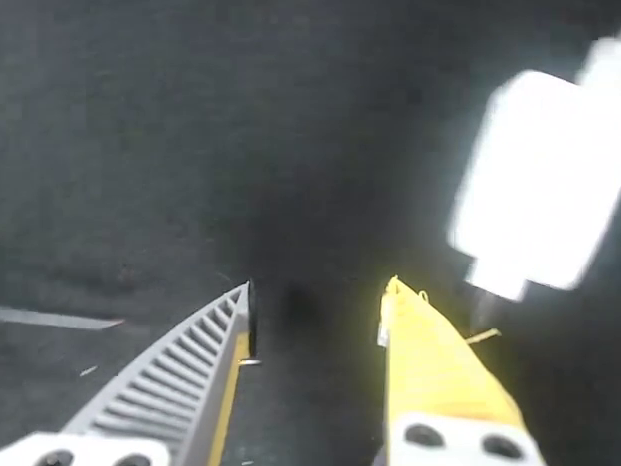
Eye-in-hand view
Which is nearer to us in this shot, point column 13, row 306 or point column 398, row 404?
Point column 398, row 404.

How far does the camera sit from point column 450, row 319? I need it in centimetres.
13.6 cm.

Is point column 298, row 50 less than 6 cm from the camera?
No.

